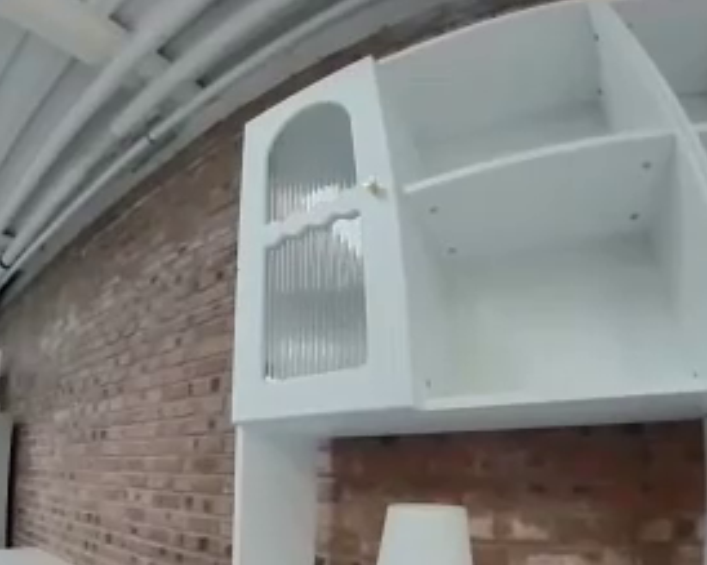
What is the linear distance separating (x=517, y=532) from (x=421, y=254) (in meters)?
0.515

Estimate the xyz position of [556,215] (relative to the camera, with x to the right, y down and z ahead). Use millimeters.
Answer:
(331, -123, 671)

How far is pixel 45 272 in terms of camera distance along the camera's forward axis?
2205mm

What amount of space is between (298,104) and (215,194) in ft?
2.386

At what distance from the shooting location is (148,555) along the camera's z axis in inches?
36.29

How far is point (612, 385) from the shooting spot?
40.5cm

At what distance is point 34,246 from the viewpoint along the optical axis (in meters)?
1.943

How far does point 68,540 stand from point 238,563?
55.38 inches

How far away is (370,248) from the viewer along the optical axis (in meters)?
0.590

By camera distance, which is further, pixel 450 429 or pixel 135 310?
pixel 135 310

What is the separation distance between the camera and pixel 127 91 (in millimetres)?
1729

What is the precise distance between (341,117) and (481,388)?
536 mm

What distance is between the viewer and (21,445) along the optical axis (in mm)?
1642

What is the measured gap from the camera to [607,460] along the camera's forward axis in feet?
1.998

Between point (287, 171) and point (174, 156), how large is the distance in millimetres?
1249

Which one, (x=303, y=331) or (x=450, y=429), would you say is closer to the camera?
(x=303, y=331)

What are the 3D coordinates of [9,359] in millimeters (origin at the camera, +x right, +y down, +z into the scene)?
(-2494, 377, 2159)

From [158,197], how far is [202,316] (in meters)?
0.761

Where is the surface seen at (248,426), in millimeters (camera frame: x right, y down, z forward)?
(-166, 229, 587)

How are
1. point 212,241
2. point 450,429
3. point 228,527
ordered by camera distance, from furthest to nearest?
point 212,241, point 228,527, point 450,429

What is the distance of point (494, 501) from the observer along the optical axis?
0.650 m

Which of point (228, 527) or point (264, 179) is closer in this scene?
point (264, 179)

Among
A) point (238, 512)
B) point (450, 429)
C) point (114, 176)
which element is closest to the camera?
point (238, 512)
